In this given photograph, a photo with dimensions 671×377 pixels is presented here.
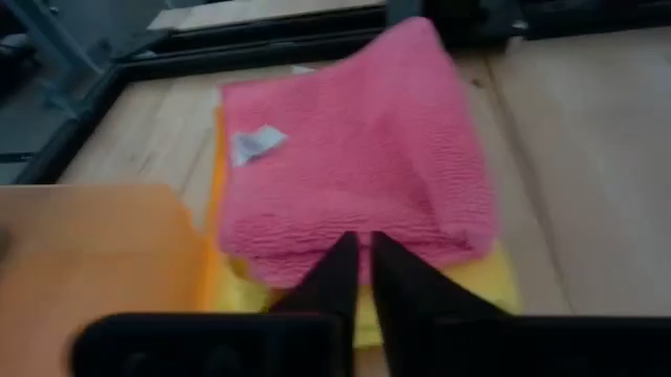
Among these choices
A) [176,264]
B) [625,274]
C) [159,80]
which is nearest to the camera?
[625,274]

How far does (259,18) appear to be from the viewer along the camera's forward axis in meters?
0.423

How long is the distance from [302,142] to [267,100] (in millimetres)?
55

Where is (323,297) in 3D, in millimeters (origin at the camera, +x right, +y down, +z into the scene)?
(-3, 20, 64)

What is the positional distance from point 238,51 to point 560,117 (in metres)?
0.310

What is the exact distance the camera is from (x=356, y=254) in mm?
86

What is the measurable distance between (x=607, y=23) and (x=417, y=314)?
0.390 metres

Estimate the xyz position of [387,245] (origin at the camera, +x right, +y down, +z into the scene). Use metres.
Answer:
(0.013, 0.015, 0.093)

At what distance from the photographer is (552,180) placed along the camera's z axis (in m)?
0.227

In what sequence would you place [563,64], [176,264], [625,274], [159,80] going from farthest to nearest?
[159,80] > [563,64] > [176,264] > [625,274]

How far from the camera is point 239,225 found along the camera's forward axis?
161mm

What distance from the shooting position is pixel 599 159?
23.2 centimetres

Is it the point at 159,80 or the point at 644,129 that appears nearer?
the point at 644,129

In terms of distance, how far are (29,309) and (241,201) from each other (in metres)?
0.175

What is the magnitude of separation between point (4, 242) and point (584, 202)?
0.414 metres

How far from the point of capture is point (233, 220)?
165 mm

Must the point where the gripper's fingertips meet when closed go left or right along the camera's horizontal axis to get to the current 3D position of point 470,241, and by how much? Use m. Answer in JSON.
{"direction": "right", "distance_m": 0.049}

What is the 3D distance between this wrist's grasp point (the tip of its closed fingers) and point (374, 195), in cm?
6.9

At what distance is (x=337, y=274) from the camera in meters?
0.074

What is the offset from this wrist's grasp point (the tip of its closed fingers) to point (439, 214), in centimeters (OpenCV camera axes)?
(3.6, -0.9, 4.6)

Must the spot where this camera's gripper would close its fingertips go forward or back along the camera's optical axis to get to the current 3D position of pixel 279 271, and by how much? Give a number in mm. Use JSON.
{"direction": "forward", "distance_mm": 45}

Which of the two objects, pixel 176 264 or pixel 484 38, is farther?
pixel 484 38

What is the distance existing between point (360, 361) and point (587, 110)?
0.253 metres

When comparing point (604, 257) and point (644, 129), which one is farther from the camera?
point (644, 129)

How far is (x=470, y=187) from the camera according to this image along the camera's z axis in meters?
0.160

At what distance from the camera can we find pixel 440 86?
200mm

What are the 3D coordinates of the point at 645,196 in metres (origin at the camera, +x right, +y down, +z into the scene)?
(0.192, 0.003, 0.209)
